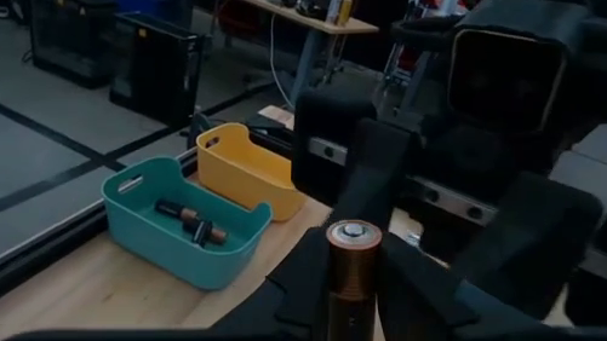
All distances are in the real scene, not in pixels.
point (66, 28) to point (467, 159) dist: 280.4 cm
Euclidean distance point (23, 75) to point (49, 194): 122.7 cm
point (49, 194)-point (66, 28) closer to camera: Point (49, 194)
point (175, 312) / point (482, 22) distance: 32.2 cm
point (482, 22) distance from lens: 15.3 cm
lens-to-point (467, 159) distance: 17.4 cm
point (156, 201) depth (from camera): 44.4 cm
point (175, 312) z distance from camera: 34.4 cm
